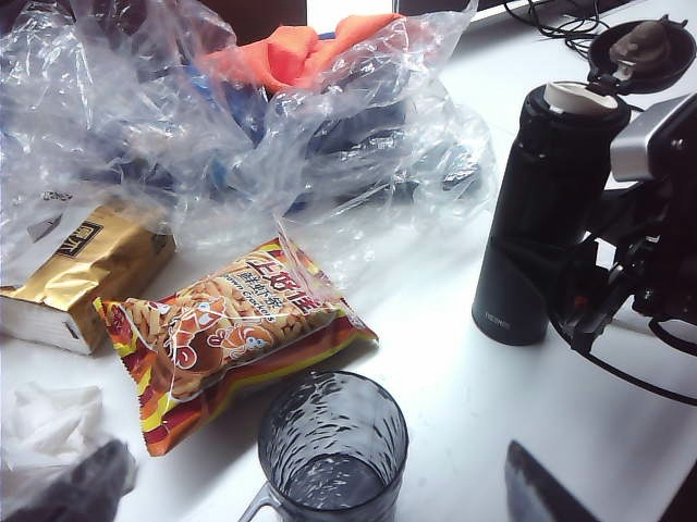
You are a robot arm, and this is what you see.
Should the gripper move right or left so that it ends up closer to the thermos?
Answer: Right
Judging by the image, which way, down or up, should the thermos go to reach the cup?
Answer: Down
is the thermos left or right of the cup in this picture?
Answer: Right
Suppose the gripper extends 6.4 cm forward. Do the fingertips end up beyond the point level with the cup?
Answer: Nope
